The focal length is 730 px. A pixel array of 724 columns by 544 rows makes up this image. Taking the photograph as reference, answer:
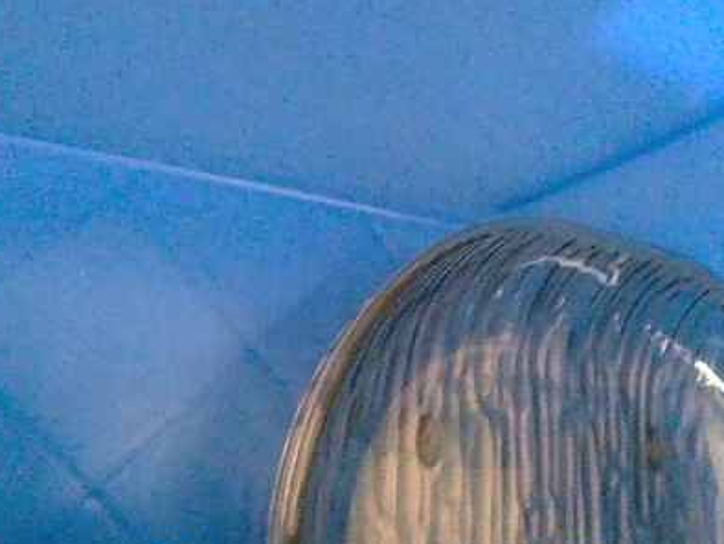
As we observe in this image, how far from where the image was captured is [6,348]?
0.107 m

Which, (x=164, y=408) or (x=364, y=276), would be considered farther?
(x=364, y=276)

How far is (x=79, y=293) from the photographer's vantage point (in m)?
0.114

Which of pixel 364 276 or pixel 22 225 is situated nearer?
pixel 22 225

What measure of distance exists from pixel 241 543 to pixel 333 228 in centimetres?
5.9

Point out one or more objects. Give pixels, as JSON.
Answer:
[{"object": "clear plate", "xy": [541, 487]}]

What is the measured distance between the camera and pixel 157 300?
0.392 ft

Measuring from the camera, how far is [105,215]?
11.8 centimetres

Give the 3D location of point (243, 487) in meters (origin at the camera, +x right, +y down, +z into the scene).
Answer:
(-0.020, 0.037, 0.121)

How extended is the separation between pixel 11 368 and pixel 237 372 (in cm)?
3.6

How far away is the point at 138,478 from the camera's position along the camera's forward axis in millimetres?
112

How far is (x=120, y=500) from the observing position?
110 millimetres

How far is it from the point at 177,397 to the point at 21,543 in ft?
0.102

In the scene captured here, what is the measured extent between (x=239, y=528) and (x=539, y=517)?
59 mm

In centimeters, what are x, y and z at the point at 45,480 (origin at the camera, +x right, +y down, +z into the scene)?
(-4.8, 3.1, 10.6)

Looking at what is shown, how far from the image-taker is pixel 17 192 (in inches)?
4.41

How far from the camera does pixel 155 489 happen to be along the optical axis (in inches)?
4.46

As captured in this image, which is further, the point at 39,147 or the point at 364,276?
the point at 364,276
